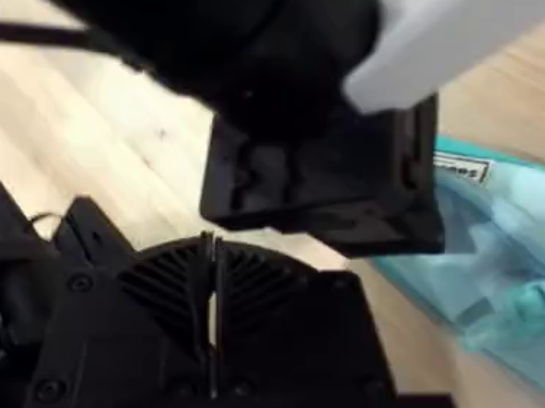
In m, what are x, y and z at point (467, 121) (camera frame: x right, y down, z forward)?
(0.108, -0.046, 0.313)

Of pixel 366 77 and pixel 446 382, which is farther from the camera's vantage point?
pixel 446 382

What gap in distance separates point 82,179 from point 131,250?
0.090 meters

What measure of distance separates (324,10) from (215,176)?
6.8cm

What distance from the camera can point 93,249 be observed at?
434 mm

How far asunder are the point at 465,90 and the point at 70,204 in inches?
12.70

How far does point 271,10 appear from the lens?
0.368 feet

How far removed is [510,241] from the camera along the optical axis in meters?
0.226

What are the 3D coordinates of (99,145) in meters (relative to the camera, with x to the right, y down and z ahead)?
(-0.151, -0.051, 0.449)

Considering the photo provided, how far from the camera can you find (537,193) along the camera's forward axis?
0.827 ft

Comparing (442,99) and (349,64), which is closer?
(349,64)

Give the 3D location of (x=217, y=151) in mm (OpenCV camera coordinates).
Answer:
(-18, -17, 172)

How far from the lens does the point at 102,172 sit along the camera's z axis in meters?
0.446

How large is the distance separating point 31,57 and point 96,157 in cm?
14.3

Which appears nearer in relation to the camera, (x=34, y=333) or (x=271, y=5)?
(x=271, y=5)

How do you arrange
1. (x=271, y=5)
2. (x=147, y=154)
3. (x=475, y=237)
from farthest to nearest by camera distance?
(x=147, y=154), (x=475, y=237), (x=271, y=5)

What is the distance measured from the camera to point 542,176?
25.5 cm

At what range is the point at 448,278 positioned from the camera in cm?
25.7

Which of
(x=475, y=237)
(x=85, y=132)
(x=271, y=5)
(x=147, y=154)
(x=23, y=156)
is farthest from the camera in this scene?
(x=23, y=156)

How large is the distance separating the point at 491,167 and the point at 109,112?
0.308 metres

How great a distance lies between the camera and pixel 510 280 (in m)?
0.236

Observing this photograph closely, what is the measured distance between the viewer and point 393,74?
0.407ft
